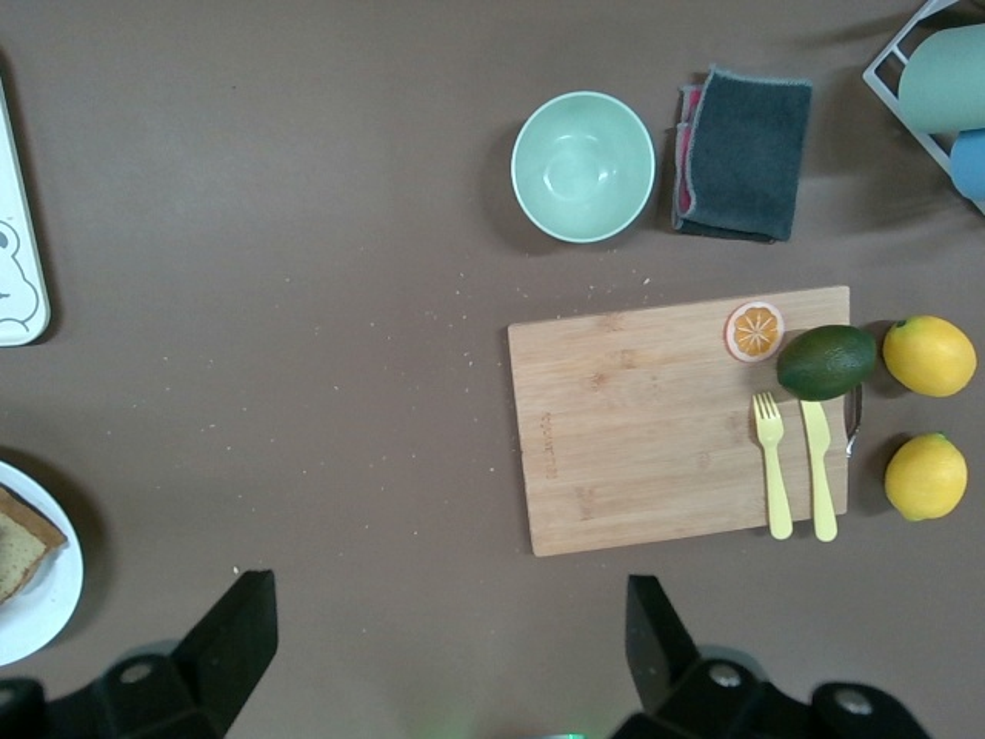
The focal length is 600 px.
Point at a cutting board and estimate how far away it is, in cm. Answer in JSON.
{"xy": [641, 450], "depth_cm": 58.9}
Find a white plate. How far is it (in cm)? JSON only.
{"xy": [36, 615], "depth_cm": 58.7}
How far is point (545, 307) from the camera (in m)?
0.571
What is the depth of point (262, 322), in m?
0.561
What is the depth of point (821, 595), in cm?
64.9
